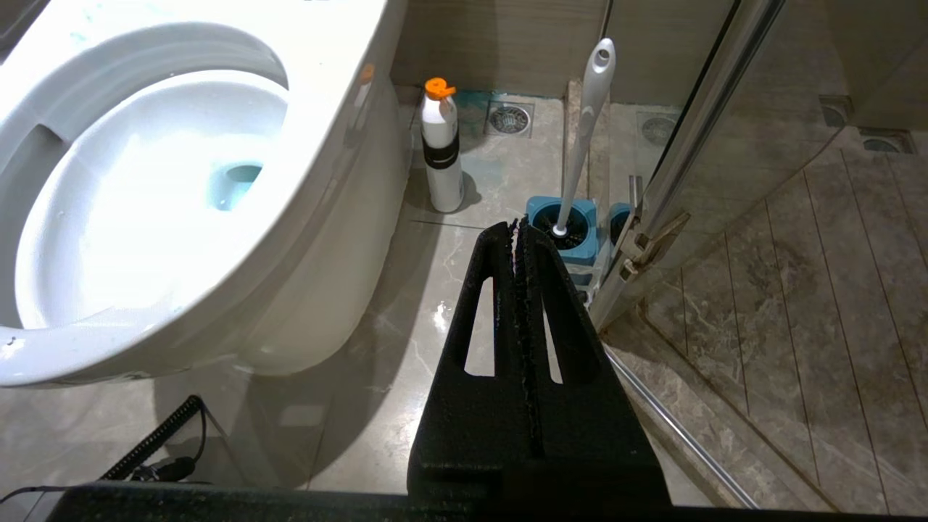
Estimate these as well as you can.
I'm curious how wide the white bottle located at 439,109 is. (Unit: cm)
Around 5.6 cm across.
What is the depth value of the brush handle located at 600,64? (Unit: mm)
I'd say 431 mm.
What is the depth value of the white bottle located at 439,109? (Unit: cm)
Close to 68.1 cm.
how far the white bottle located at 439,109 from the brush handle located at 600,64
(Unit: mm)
It comes to 301 mm.
